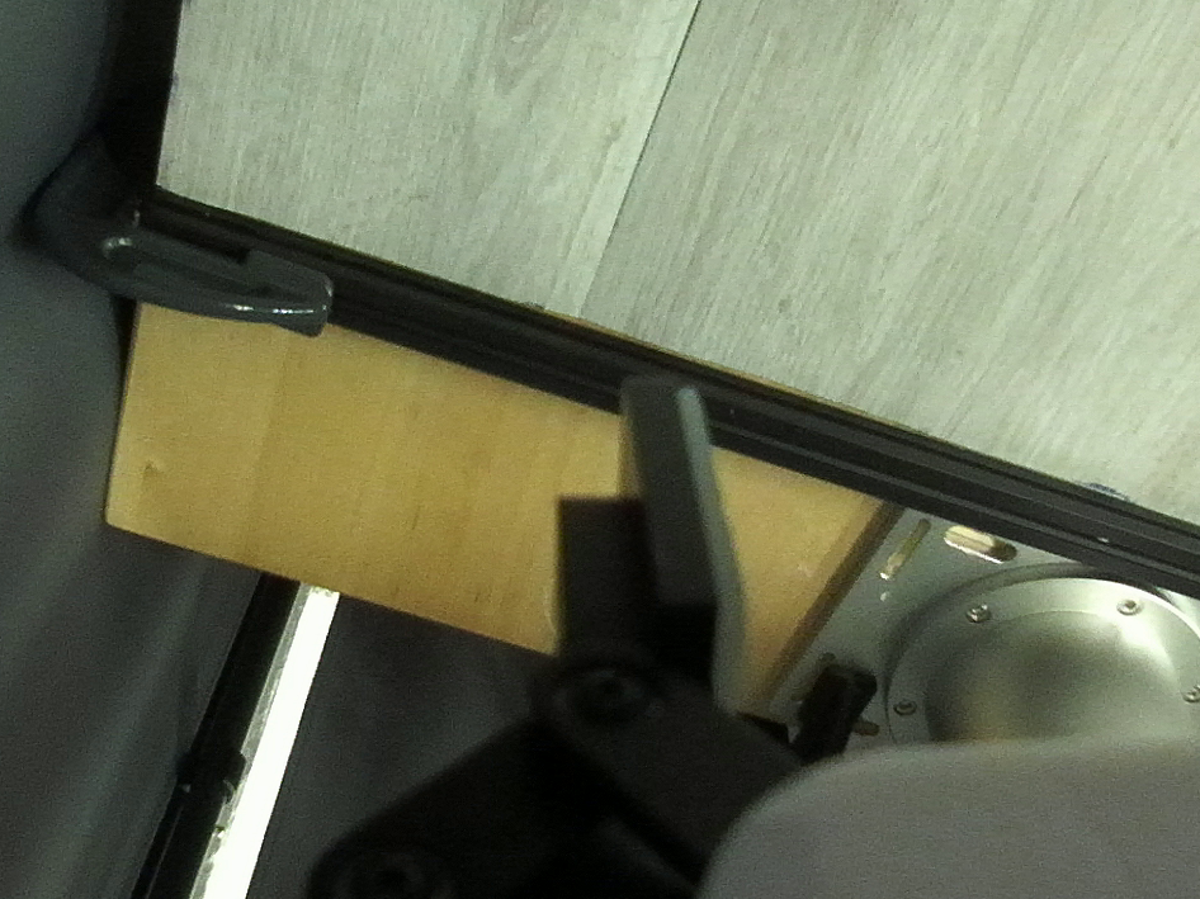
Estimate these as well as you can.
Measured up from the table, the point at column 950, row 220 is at 0 millimetres.
